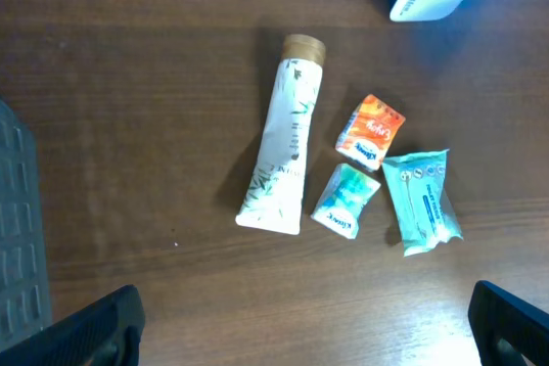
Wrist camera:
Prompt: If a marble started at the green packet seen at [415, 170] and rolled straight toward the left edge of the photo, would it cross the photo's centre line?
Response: Yes

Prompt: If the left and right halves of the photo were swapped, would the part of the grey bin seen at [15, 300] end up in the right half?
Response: Yes

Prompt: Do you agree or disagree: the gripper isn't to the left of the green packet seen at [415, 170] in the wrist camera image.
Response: Disagree

